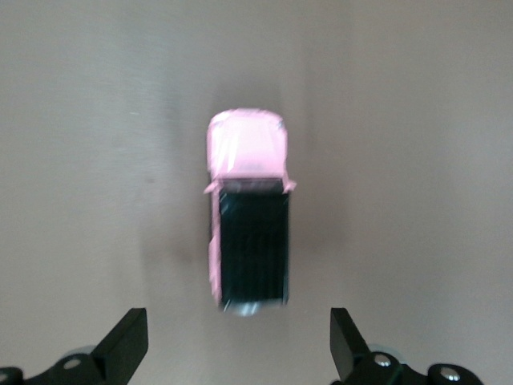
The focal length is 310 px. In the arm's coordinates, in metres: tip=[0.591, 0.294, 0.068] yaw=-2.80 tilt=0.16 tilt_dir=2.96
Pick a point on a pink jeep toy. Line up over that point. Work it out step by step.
Pink jeep toy: pixel (248, 212)
Where the gripper would land: (238, 306)
Offset right in the image ≈ 0.007 m
Offset up in the image ≈ 0.052 m
Image right, in the arm's axes = (cos(yaw), sin(yaw)) = (cos(-2.80), sin(-2.80)) = (-0.942, -0.335)
Image up, in the arm's axes = (-sin(yaw), cos(yaw)) = (0.335, -0.942)
Move = offset right × image right + offset up × image up = 0.007 × (-0.942, -0.335) + 0.052 × (0.335, -0.942) = (0.011, -0.051) m
Target = tip + move = (0.591, 0.294) + (0.011, -0.051) = (0.602, 0.243) m
Distance to move = √(0.011² + (-0.051)²) = 0.052 m
Already lined up (within 0.02 m)? 0.052 ≥ 0.02, so no
